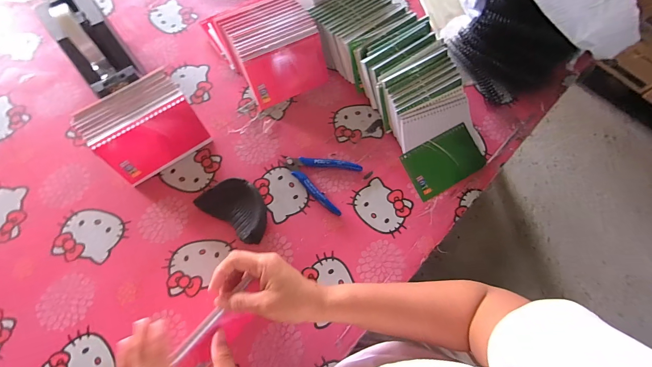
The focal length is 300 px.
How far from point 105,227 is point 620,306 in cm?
180.5

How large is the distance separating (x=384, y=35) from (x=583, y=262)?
1410 mm

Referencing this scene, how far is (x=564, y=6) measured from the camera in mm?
457

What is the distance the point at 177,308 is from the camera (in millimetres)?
389

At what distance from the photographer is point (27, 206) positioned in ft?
1.392

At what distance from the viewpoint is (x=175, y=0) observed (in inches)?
22.59

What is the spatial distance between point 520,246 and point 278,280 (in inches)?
53.58

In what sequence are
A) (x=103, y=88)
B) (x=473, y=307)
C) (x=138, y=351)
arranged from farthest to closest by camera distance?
(x=103, y=88), (x=473, y=307), (x=138, y=351)

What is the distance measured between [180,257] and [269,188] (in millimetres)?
153

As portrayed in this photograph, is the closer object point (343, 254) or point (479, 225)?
point (343, 254)

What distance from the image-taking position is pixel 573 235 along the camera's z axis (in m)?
1.294

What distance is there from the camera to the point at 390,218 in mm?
447

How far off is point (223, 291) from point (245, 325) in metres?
0.085

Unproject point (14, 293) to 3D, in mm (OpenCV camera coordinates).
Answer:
(-396, 139, 384)

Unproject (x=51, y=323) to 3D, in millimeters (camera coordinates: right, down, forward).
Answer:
(-339, 172, 373)

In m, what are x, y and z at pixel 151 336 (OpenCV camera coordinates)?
(-0.149, 0.131, 0.259)

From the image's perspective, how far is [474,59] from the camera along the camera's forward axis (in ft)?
1.765

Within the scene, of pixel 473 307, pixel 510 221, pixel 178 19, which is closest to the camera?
pixel 473 307

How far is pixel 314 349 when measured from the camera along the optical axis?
0.380m

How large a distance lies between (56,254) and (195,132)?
0.792ft

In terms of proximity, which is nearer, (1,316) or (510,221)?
(1,316)

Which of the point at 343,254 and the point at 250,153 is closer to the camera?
the point at 343,254

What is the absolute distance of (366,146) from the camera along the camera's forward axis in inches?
19.07
